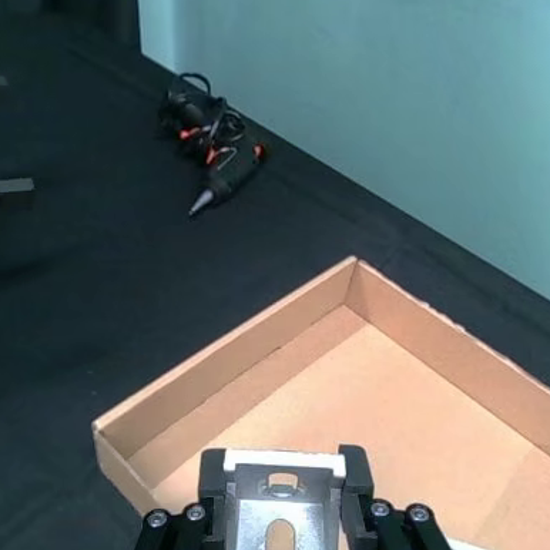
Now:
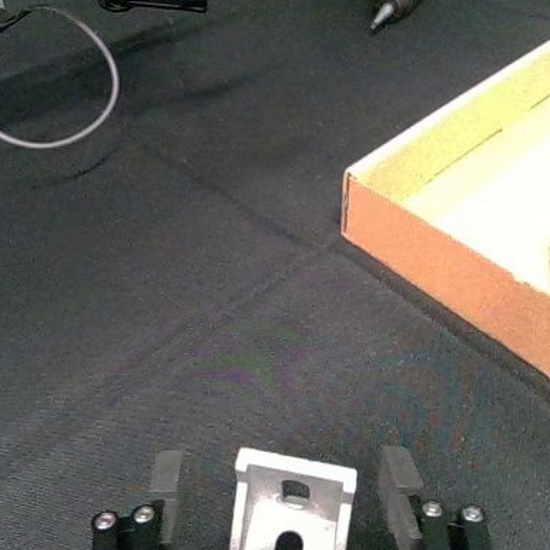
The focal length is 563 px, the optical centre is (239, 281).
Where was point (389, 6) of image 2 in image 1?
[209, 193]
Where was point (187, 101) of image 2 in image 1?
out of view
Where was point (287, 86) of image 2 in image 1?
[93, 272]
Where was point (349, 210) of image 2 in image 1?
[98, 453]
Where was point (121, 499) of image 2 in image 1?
out of view
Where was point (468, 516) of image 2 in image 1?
on the gripper
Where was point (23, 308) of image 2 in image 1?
out of view
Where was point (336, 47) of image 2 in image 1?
[154, 229]
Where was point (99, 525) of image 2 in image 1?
on the gripper
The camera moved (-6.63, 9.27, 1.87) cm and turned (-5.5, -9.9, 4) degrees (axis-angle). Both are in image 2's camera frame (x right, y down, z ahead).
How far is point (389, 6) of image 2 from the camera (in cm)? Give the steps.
In image 1: (209, 193)
Lens distortion: small
Without the rotation = (209, 193) rotated by (5.5, 9.9, -4) degrees = (299, 135)
Shift in y = 135 - 6 = 129 px
Pixels from centre = 135 - 281 = -146 px
Depth = (focal length * move down - pixels from centre * move ahead) / shift = (563 * 9.27 - (-146) * 1.87) / 129 = (5219.01 - (-273.02)) / 129 = 5492.03 / 129 = 42.6 cm
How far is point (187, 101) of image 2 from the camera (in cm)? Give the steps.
In image 1: out of view, so can't triangulate
Depth ~ 37.3 cm
